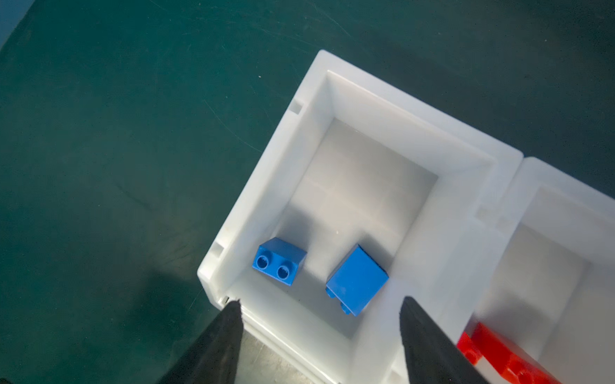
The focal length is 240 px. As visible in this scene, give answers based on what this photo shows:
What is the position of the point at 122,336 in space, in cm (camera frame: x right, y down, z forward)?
(-17.3, 12.6, 23.3)

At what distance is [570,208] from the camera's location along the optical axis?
0.119m

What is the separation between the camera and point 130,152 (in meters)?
0.240

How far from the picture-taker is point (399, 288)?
0.158 meters

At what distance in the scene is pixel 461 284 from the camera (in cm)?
11.8

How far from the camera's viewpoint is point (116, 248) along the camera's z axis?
23.8cm

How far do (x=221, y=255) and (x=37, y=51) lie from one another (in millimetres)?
335

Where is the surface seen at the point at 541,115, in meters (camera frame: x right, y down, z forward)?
(0.189, -0.058, 0.181)

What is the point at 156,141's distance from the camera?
0.773 feet

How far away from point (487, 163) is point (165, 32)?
30.4 centimetres

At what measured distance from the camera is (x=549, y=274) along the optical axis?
175mm

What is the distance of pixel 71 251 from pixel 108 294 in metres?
0.059

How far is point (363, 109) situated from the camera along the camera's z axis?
155mm

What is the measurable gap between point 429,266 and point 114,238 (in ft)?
0.913

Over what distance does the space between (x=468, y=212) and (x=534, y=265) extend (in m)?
0.113

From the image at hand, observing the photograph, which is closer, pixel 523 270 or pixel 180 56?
pixel 523 270

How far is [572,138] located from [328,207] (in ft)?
0.652

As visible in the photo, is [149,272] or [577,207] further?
[149,272]

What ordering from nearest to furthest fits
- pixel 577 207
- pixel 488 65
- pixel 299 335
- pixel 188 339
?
pixel 577 207 → pixel 299 335 → pixel 488 65 → pixel 188 339

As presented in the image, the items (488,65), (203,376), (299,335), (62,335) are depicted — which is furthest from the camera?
(62,335)

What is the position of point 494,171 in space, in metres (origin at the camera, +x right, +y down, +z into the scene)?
(0.099, -0.010, 0.120)

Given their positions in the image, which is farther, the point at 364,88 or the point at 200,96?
the point at 200,96

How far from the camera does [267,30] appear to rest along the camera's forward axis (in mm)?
222
